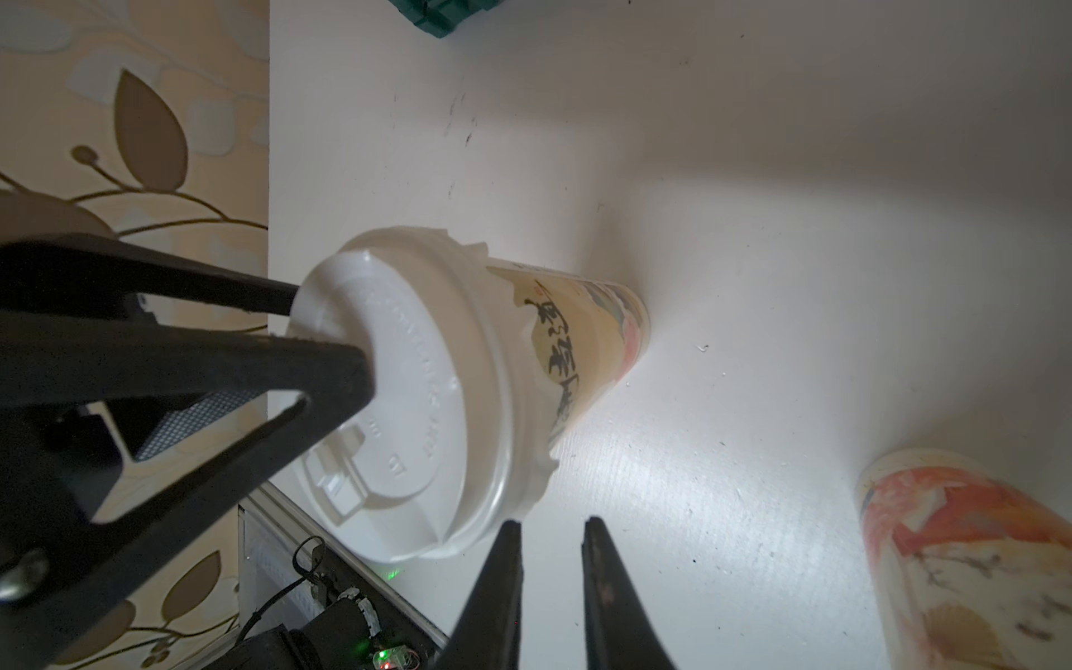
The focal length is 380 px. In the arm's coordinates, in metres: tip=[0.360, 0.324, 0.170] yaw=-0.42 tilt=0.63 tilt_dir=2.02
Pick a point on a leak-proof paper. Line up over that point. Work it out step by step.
Leak-proof paper: pixel (535, 453)
Going straight down, the gripper lands at: (673, 398)
Gap right in the picture ≈ -0.009 m
Gap up in the picture ≈ 0.017 m (measured parallel to the ground, though from here the point appears below the landing spot)
Picture right, in the arm's axes = (cos(yaw), sin(yaw)) = (cos(-0.42), sin(-0.42)) = (0.913, -0.408)
Picture up, in the arm's axes = (-sin(yaw), cos(yaw)) = (0.408, 0.913)
Move = gap right × picture right + gap up × picture up = -0.009 × (0.913, -0.408) + 0.017 × (0.408, 0.913) = (-0.001, 0.019) m
Goal = tip + move = (0.360, 0.324) + (-0.001, 0.019) = (0.359, 0.343) m
Distance to move = √((-0.001)² + 0.019²) = 0.019 m
Lined up before the move (within 0.02 m)? 0.019 < 0.02, so yes
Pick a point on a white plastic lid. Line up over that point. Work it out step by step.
White plastic lid: pixel (407, 378)
Going straight down, the gripper lands at: (673, 398)
Gap right in the picture ≈ -0.040 m
Gap up in the picture ≈ 0.037 m
Picture right, in the arm's axes = (cos(yaw), sin(yaw)) = (cos(-0.42), sin(-0.42)) = (0.913, -0.408)
Picture up, in the arm's axes = (-sin(yaw), cos(yaw)) = (0.408, 0.913)
Move = gap right × picture right + gap up × picture up = -0.040 × (0.913, -0.408) + 0.037 × (0.408, 0.913) = (-0.021, 0.050) m
Goal = tip + move = (0.360, 0.324) + (-0.021, 0.050) = (0.339, 0.374) m
Distance to move = √((-0.021)² + 0.050²) = 0.054 m
Lined up before the move (within 0.02 m)? 0.054 ≥ 0.02, so no
